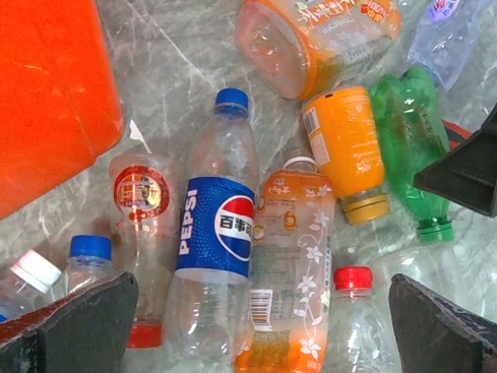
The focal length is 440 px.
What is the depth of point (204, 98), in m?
0.427
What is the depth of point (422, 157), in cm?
39.0
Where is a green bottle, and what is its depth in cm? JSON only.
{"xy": [414, 137], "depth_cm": 39.1}
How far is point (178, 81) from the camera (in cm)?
42.7
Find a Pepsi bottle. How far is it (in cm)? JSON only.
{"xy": [206, 295], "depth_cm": 32.4}
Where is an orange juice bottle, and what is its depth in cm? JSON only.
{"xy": [285, 322], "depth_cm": 32.9}
